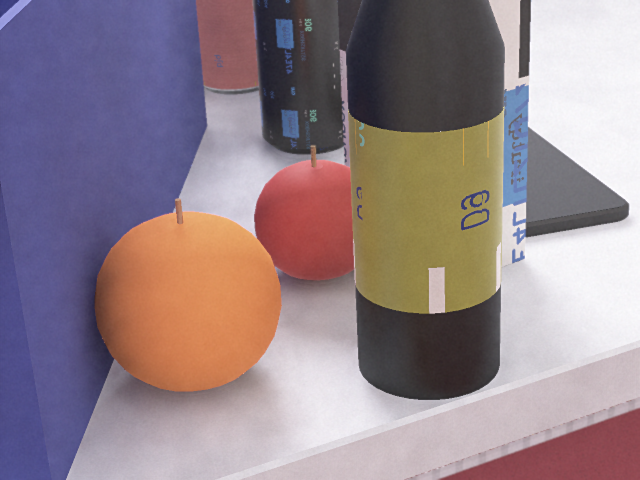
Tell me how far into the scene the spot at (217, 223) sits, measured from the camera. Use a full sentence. The estimated depth of the spot at (217, 223) from the camera is 19.6 inches.
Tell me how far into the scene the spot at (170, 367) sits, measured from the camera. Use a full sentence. The estimated depth of the spot at (170, 367) from the camera is 18.9 inches.
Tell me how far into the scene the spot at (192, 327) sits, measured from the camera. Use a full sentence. The estimated depth of the spot at (192, 327) from the camera is 18.6 inches.
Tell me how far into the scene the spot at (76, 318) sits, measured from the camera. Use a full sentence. The estimated depth of the spot at (76, 318) from the camera is 18.9 inches.
